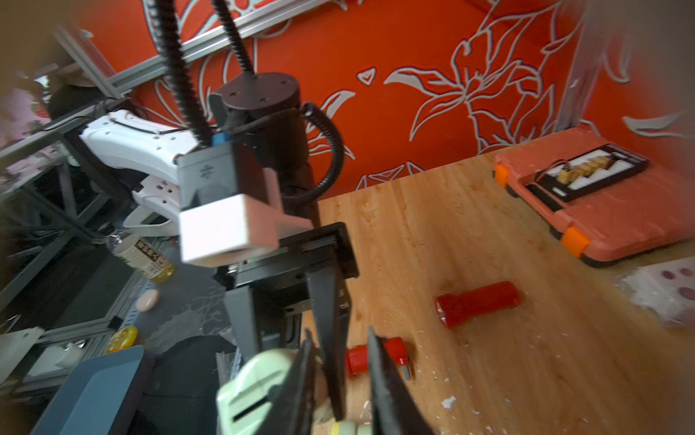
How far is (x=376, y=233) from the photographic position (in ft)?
1.890

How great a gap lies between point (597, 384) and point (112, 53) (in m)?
0.981

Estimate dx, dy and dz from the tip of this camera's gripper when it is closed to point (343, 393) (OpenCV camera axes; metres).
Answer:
(0.001, 0.045, 0.042)

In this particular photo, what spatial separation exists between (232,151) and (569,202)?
0.542m

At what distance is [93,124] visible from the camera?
1.058ft

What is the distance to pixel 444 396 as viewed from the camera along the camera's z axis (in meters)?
0.342

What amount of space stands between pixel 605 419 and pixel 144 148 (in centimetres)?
64.5

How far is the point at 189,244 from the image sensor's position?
0.094 metres

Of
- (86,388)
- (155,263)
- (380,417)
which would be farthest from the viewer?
(155,263)

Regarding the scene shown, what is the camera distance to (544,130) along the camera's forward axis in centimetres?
67.8

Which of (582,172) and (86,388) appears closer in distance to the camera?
(582,172)

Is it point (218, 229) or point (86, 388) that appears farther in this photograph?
point (86, 388)

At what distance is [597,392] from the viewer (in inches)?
11.93

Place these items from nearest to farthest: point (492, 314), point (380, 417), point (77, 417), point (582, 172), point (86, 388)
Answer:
point (380, 417) < point (492, 314) < point (582, 172) < point (77, 417) < point (86, 388)

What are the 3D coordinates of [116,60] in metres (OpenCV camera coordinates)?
(-0.483, -0.304, 0.523)

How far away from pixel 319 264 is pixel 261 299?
44 millimetres

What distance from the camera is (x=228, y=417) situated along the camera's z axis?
9.5 cm

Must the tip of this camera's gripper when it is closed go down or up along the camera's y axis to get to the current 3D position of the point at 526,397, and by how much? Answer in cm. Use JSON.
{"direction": "down", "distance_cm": 17.6}

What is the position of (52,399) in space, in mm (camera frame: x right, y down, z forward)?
(-591, 359, 499)

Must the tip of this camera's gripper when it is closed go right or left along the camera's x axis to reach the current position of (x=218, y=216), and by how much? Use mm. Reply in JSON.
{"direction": "left", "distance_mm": 49}

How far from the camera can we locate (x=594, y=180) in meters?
0.413

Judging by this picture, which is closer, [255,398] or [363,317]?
[255,398]

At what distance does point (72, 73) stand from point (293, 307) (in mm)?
873

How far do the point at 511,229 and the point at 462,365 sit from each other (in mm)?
269

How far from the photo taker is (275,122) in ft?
0.551

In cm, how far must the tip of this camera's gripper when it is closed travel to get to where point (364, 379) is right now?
35.2

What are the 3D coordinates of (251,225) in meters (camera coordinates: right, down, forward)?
(-0.035, 0.005, 0.096)
